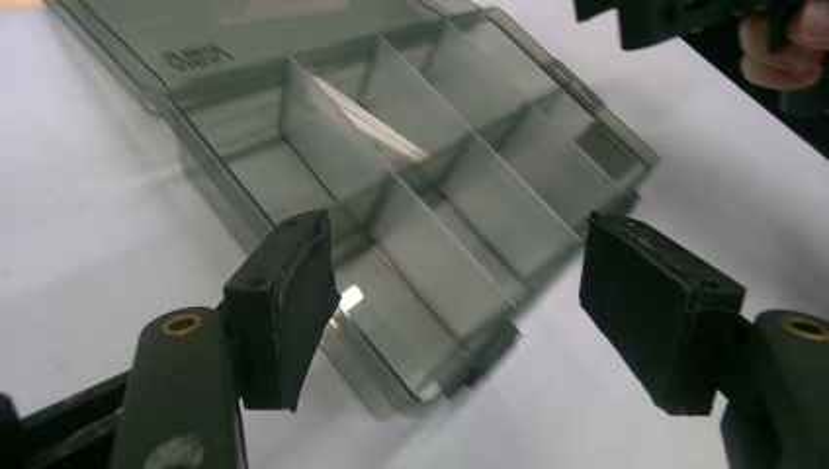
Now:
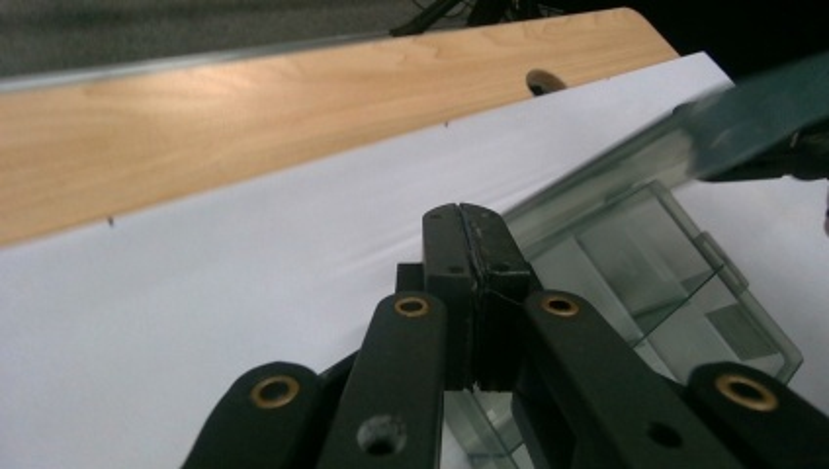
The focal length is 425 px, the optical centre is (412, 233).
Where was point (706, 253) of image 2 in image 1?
[560, 78]
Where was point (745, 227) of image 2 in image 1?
[617, 86]
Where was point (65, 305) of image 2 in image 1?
out of view
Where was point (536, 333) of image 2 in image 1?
on the gripper
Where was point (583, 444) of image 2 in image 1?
on the gripper
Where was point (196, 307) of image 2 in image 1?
out of view
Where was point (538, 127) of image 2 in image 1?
out of view
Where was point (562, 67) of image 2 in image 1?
out of view
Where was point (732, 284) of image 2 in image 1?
[589, 106]
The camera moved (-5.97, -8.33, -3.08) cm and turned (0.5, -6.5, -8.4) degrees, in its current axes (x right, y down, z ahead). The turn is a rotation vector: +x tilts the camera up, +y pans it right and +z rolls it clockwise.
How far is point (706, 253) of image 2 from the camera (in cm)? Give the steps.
Match in image 1: (560, 78)
Lens distortion: small
Without the rotation = (560, 78) rotated by (-0.5, 6.5, 8.4) degrees = (638, 102)
Disparity in y = 102 - 253 = -151 px
Pixels from centre = 102 - 233 = -131 px
Depth = (focal length · move down - pixels from centre · move ahead) / disparity = (425 · (-8.33) - (-131) · (-3.08)) / (-151) = (-3540.25 - 403.48) / (-151) = -3943.73 / (-151) = 26.1 cm
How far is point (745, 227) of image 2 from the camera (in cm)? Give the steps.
Match in image 1: (617, 86)
Lens distortion: small
Without the rotation = (617, 86) rotated by (-0.5, 6.5, 8.4) degrees = (700, 118)
Disparity in y = 118 - 227 = -109 px
Pixels from centre = 118 - 233 = -115 px
Depth = (focal length · move down - pixels from centre · move ahead) / disparity = (425 · (-8.33) - (-115) · (-3.08)) / (-109) = (-3540.25 - 354.2) / (-109) = -3894.45 / (-109) = 35.7 cm
